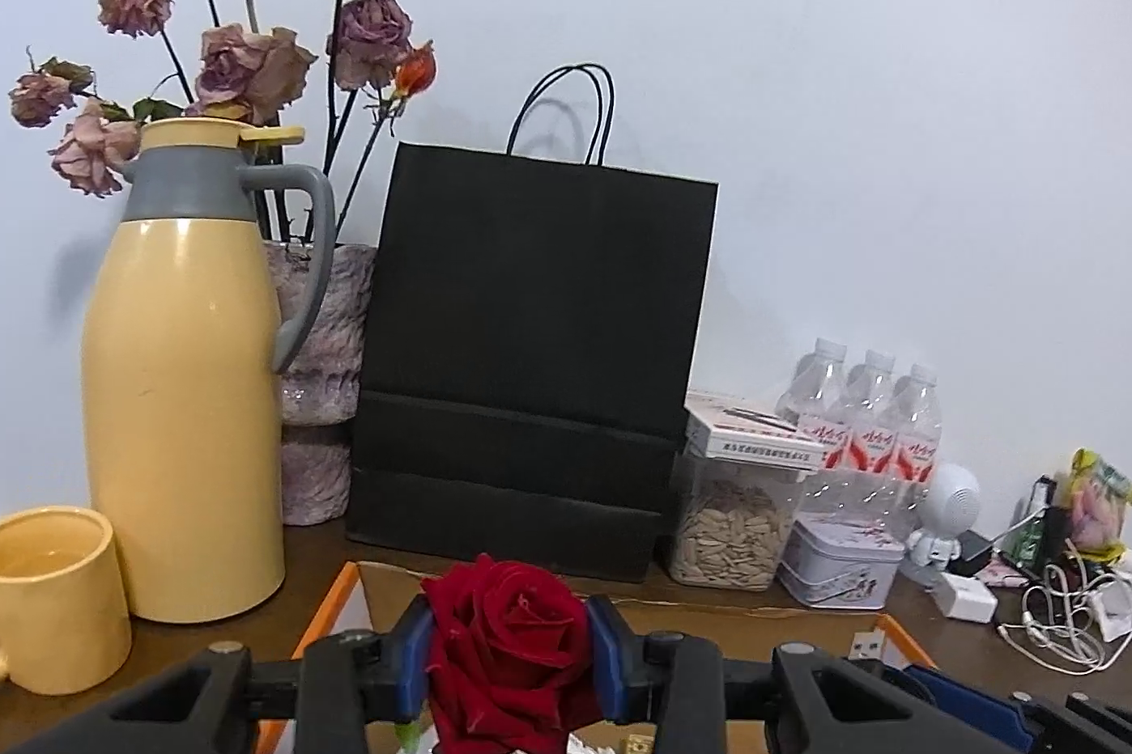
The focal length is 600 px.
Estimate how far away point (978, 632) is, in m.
0.442
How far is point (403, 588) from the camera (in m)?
0.320
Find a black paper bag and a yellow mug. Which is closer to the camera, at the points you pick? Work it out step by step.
Black paper bag: pixel (535, 308), depth ≈ 44.2 cm
Yellow mug: pixel (45, 582), depth ≈ 23.1 cm
Depths: 23.1 < 44.2
Closer to the camera: yellow mug
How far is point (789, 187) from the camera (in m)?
0.497
